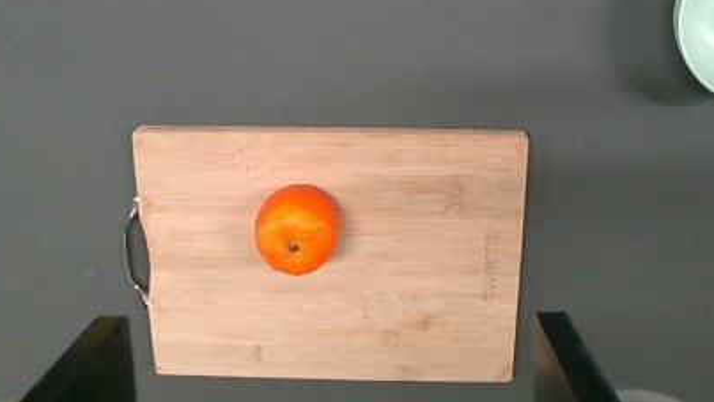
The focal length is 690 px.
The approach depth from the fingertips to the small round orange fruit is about 366 mm.
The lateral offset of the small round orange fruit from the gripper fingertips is 54 mm to the left.
